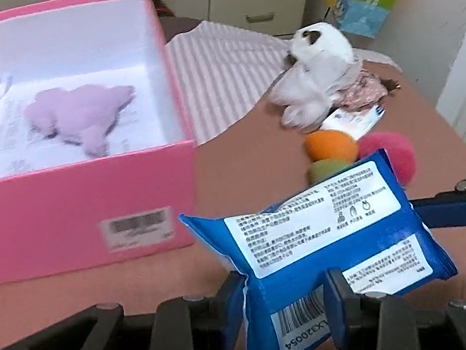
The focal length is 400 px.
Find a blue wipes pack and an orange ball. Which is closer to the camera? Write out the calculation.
Blue wipes pack: pixel (353, 222), depth ~ 18.6 cm
Orange ball: pixel (324, 143), depth ~ 37.2 cm
Compare the depths: 18.6 < 37.2
Answer: blue wipes pack
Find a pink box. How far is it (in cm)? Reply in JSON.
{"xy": [9, 203], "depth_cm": 19.6}
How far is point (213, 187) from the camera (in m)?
0.349
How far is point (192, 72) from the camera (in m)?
0.458
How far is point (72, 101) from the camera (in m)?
0.346
